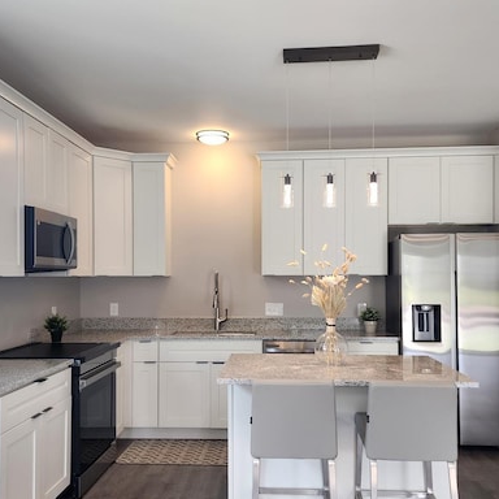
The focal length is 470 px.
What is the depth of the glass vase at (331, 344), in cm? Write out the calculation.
Endpoints: (331, 317), (331, 365)
Real size ~ 27.2 cm
Size in pixels = 365 - 317 = 48 px
Depth = focal length * real size / size in pixels = 470 * 27.2 / 48 = 266.3 cm
